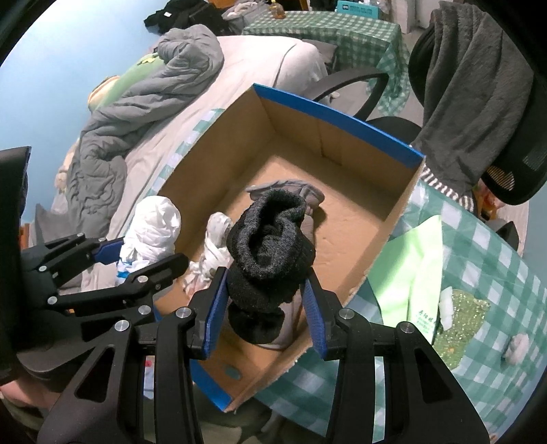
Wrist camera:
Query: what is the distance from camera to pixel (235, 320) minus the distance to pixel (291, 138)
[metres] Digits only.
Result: -0.189
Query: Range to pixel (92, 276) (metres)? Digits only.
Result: 0.773
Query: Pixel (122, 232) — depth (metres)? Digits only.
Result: 0.765
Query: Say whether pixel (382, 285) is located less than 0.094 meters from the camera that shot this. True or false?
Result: false
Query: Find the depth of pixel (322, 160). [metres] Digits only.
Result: 0.292
